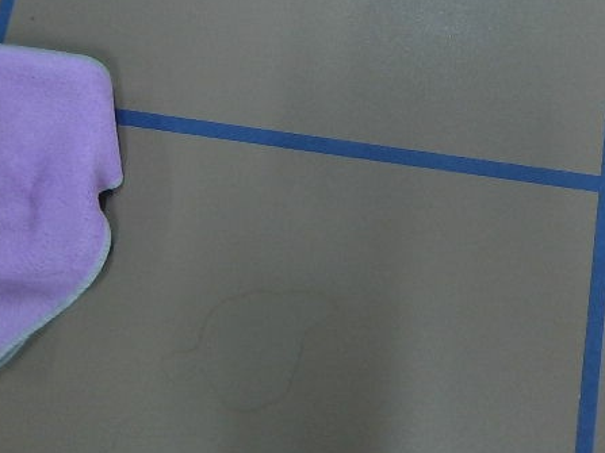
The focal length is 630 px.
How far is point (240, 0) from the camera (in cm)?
40.8
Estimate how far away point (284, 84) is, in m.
0.397
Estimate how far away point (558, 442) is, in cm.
35.5
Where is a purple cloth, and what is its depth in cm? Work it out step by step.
Location: (27, 153)
Edge pixels: (29, 49), (29, 336)
Size in pixels = 336 - 49 = 287 px
Real size: about 16.9 cm
Depth = focal length * real size / size in pixels = 630 * 16.9 / 287 = 37.1 cm
